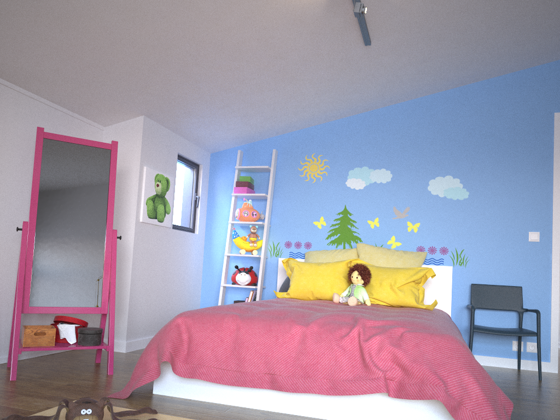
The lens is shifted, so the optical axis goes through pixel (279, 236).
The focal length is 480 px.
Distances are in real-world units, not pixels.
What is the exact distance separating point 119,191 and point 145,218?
291 mm

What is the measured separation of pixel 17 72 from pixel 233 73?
4.43ft

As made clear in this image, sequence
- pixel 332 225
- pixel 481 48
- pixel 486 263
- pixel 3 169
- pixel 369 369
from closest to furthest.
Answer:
pixel 369 369 → pixel 3 169 → pixel 481 48 → pixel 486 263 → pixel 332 225

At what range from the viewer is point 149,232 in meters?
3.95

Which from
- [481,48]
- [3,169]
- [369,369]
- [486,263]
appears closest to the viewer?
[369,369]

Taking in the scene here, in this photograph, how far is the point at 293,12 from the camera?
2.79 m

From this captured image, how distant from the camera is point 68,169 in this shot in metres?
3.06

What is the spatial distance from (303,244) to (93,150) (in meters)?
2.12

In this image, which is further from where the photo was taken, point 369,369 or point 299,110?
point 299,110

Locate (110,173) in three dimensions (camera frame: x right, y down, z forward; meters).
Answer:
(-1.11, -0.42, 3.19)

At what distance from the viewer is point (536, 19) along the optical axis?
3327 mm

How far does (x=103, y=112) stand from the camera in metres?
3.65

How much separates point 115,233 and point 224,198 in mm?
1826

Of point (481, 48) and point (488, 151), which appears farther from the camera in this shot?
point (488, 151)

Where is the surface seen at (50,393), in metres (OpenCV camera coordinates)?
(-1.16, 0.79, 2.44)

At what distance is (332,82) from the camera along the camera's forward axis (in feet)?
12.4

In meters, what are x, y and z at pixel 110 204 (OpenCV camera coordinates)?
(-1.11, -0.21, 3.16)

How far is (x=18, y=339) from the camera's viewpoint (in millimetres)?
2718

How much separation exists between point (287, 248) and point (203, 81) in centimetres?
181

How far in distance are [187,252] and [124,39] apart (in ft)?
7.24

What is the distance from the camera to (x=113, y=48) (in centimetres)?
285

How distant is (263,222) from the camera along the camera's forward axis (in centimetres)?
473

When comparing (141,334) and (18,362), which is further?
(141,334)
